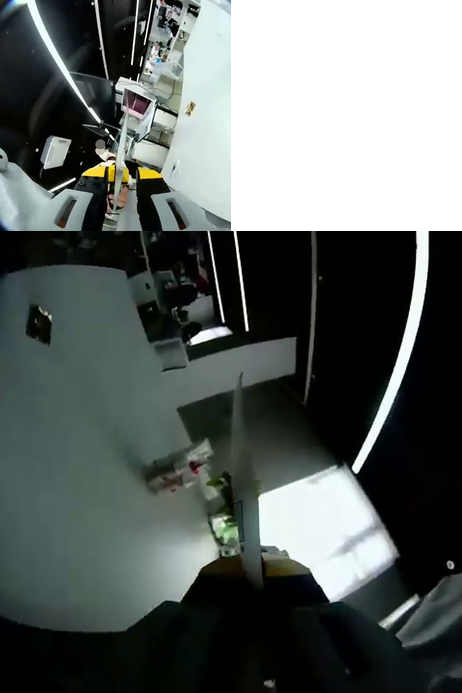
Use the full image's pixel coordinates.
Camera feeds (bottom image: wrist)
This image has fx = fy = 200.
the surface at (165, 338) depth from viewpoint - 162 centimeters
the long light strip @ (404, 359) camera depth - 105 centimeters
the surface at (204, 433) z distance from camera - 341 centimeters
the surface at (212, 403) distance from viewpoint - 377 centimeters
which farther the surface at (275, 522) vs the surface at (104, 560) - The surface at (275, 522)
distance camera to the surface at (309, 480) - 287 centimeters
